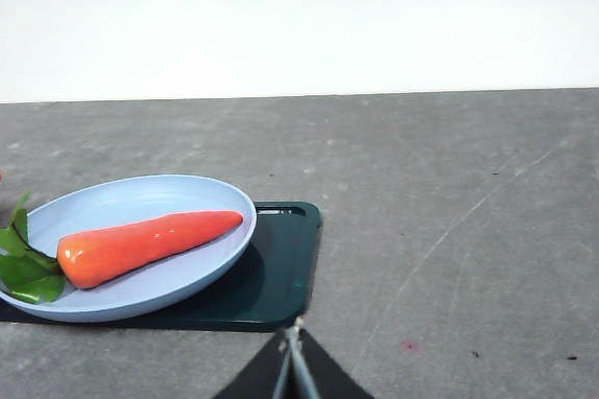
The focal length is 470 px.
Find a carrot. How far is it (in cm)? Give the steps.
Location: (93, 256)
Edge pixels: (61, 266), (242, 215)
Span in pixels = sqrt((242 - 61)**2 + (266 - 215)**2) = 188 px
Real span ~ 13.8 cm
Depth = focal length * real span / span in pixels = 470 * 13.8 / 188 = 34.5 cm
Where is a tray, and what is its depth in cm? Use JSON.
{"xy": [263, 292], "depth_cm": 32.8}
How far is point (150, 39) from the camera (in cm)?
71.7
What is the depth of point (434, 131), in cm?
56.5
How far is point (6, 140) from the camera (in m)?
0.648
